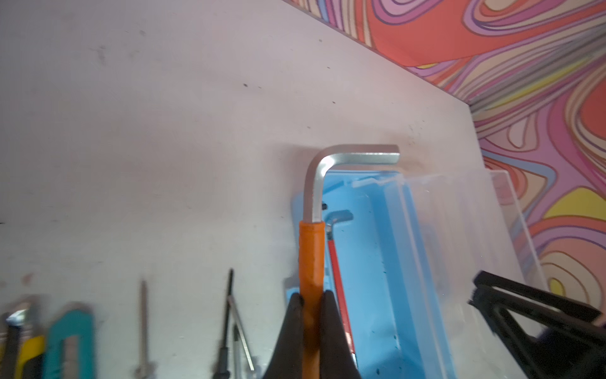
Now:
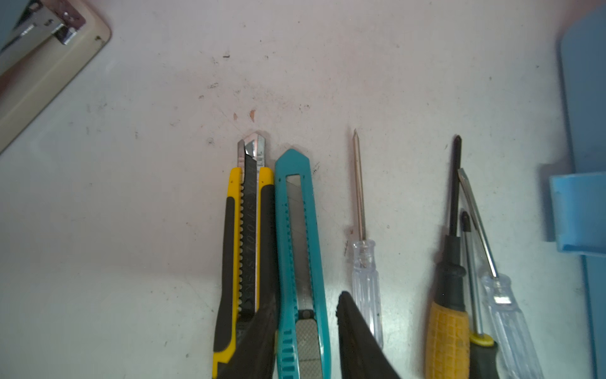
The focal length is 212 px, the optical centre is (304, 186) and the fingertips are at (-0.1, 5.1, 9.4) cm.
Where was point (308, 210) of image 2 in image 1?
[84, 369]
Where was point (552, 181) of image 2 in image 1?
[287, 292]
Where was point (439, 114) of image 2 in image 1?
[219, 255]
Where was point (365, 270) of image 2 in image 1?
out of view
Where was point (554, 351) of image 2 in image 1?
out of view
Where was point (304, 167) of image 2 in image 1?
[84, 326]
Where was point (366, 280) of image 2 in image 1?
out of view
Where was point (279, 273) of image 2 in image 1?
out of view
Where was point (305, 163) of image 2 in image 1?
[86, 322]
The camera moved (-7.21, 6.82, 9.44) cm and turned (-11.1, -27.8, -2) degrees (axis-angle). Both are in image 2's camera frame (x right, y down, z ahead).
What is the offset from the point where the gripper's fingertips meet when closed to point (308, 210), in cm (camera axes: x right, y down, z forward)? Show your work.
Match in image 1: (84, 369)
Lens distortion: small
Without the rotation = (84, 369) rotated by (11.1, 27.8, 2) degrees = (242, 268)
Shift in x = 242 - 308 = -66 px
Pixels from centre = 242 - 304 = -62 px
Depth = (focal length × move right - pixels from centre × move ahead) / shift = (212 × (-7.21) - (-62) × 9.44) / (-66) = (-1528.52 - (-585.28)) / (-66) = -943.24 / (-66) = 14.3 cm
Right of the camera = (x - centre x) × depth / focal length = (308 - 304) × 14.3 / 212 = 0.3 cm
Down from the camera = (y - centre y) × depth / focal length = (210 - 186) × 14.3 / 212 = 1.6 cm
Offset = (right, down, depth) - fingertips = (0.3, 1.6, 14.3) - (-0.1, 5.1, 9.4) = (0.4, -3.5, 4.9) cm
Between the fingers? no
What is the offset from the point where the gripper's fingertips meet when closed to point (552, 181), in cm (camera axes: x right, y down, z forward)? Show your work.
Match in image 1: (287, 292)
Lens distortion: small
Without the rotation = (287, 292) rotated by (11.1, 27.8, 2) degrees = (389, 251)
Shift in x = 389 - 552 = -163 px
Pixels from centre = 389 - 304 = 85 px
Depth = (focal length × move right - pixels from centre × move ahead) / shift = (212 × (-7.21) - 85 × 9.44) / (-163) = (-1528.52 - 802.4) / (-163) = -2330.92 / (-163) = 14.3 cm
Right of the camera = (x - centre x) × depth / focal length = (552 - 304) × 14.3 / 212 = 16.7 cm
Down from the camera = (y - centre y) × depth / focal length = (181 - 186) × 14.3 / 212 = -0.3 cm
Offset = (right, down, depth) - fingertips = (16.7, -0.3, 14.3) - (-0.1, 5.1, 9.4) = (16.8, -5.4, 4.9) cm
Between the fingers? no
